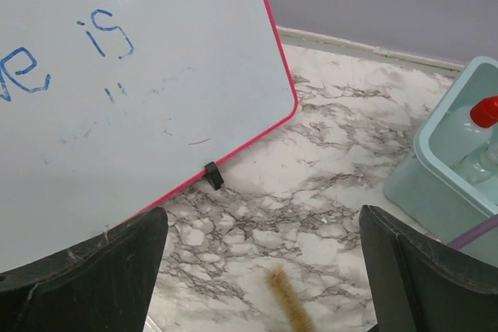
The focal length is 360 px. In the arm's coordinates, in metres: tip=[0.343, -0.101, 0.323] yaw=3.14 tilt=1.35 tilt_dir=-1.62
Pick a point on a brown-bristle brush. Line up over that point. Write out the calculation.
Brown-bristle brush: at (277, 282)
Spot straight below the gripper: (220, 301)
Offset right in the image ≈ 0.069 m
Offset up in the image ≈ 0.024 m
Image right, in the arm's axes = (cos(yaw), sin(yaw)) = (cos(3.14), sin(3.14)) = (-1.000, 0.002)
Image up, in the arm's axes = (-sin(yaw), cos(yaw)) = (-0.002, -1.000)
Move = offset right · image right + offset up · image up = 0.069 · (-1.000, 0.002) + 0.024 · (-0.002, -1.000) = (-0.069, -0.024) m
Target = tip + move = (0.343, -0.101) + (-0.069, -0.024) = (0.274, -0.125) m
Distance to move = √((-0.069)² + (-0.024)²) = 0.073 m
Already lined up (within 0.02 m)? 0.073 ≥ 0.02, so no
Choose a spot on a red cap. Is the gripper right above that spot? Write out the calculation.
Red cap: at (488, 110)
Spot straight below the gripper: (220, 301)
Offset right in the image ≈ 0.308 m
Offset up in the image ≈ 0.213 m
Image right, in the arm's axes = (cos(yaw), sin(yaw)) = (cos(3.14), sin(3.14)) = (-1.000, 0.002)
Image up, in the arm's axes = (-sin(yaw), cos(yaw)) = (-0.002, -1.000)
Move = offset right · image right + offset up · image up = 0.308 · (-1.000, 0.002) + 0.213 · (-0.002, -1.000) = (-0.308, -0.212) m
Target = tip + move = (0.343, -0.101) + (-0.308, -0.212) = (0.035, -0.313) m
Distance to move = √((-0.308)² + (-0.212)²) = 0.374 m
Lined up (within 0.02 m)? 0.374 ≥ 0.02, so no
